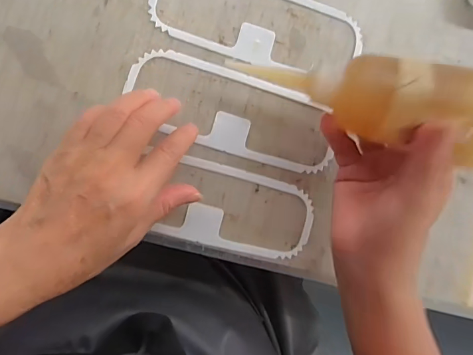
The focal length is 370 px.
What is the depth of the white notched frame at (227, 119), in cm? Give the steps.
Opposite edges: (127, 76), (332, 154)
Physical span ≈ 19.0 cm
Span in pixels = √((332 − 127)² + (154 − 76)²) = 219 px
Depth = focal length × physical span ÷ span in pixels = 370 × 19.0 ÷ 219 = 32.1 cm
